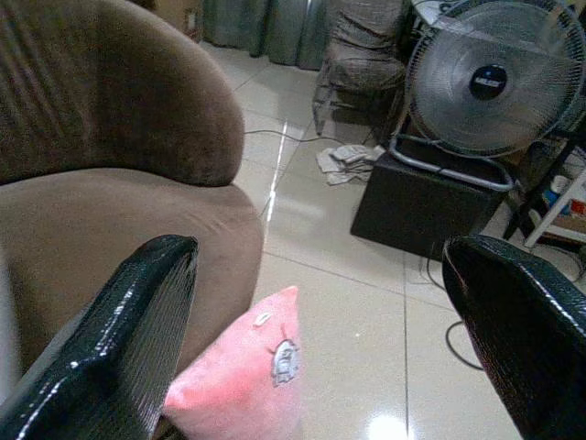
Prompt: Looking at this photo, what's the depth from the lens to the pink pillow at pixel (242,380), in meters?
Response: 0.533 meters.

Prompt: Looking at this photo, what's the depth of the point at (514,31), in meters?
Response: 1.012 meters.

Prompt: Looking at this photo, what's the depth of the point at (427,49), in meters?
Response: 1.104 meters.

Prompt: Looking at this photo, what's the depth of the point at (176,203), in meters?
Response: 0.755 meters.

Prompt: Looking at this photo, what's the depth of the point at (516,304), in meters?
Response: 0.073 meters.

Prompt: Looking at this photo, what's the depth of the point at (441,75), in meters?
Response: 1.099 meters.

